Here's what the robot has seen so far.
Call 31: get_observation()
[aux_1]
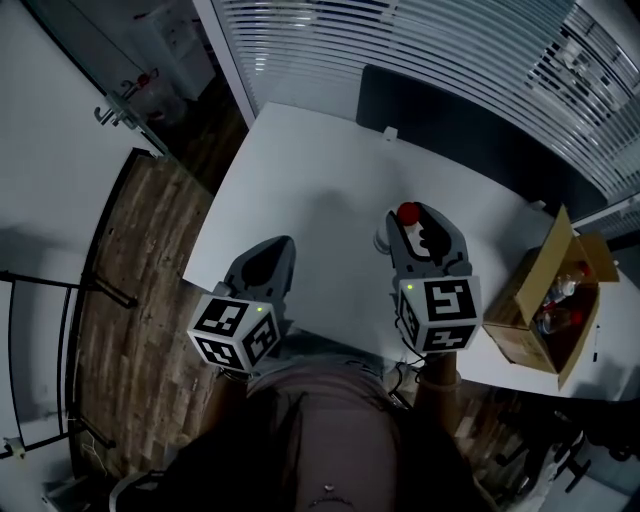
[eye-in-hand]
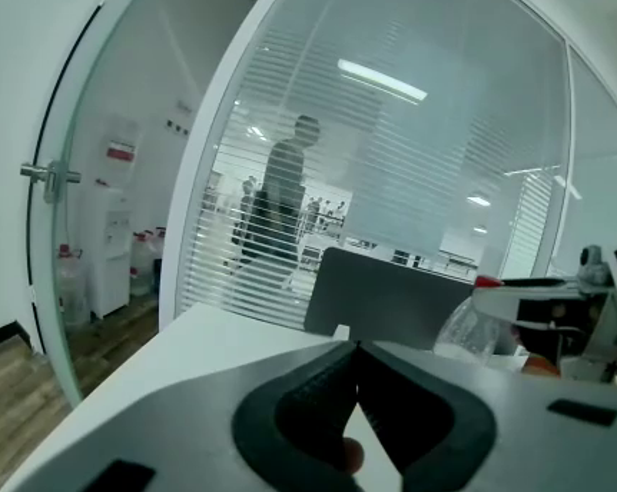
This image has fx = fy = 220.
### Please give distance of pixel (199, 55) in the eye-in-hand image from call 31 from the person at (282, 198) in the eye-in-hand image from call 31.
~2297 mm

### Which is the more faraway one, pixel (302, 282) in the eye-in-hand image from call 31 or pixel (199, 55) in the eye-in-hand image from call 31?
pixel (199, 55) in the eye-in-hand image from call 31

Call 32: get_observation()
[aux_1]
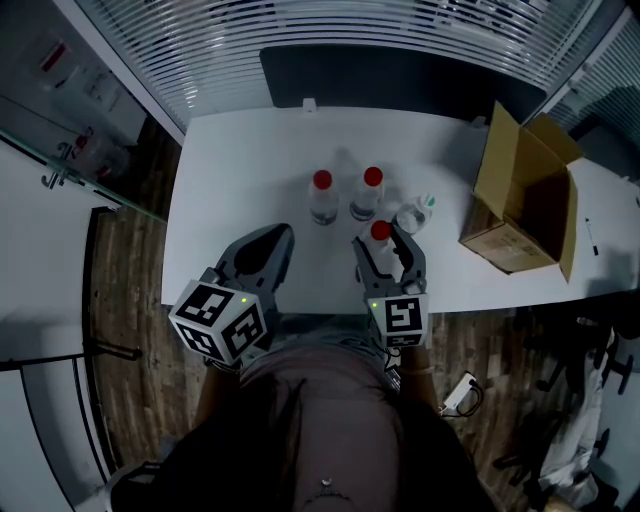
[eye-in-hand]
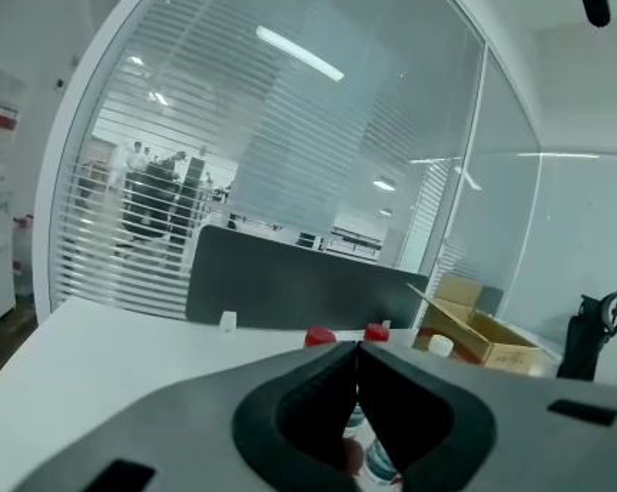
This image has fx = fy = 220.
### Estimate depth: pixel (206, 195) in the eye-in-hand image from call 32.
~519 mm

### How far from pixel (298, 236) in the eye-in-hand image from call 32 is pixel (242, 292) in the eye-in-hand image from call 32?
~220 mm

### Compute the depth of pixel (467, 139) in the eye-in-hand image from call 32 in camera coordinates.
~752 mm

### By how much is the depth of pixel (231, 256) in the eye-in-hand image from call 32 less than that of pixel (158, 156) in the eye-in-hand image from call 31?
1275 mm

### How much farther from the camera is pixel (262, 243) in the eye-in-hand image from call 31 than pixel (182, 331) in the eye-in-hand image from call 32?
124 mm

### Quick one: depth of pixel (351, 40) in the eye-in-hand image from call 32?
~500 mm

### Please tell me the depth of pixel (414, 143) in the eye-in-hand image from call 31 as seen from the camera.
~533 mm

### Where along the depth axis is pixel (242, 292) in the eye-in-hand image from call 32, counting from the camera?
~532 mm

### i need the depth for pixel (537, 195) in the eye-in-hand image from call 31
~514 mm

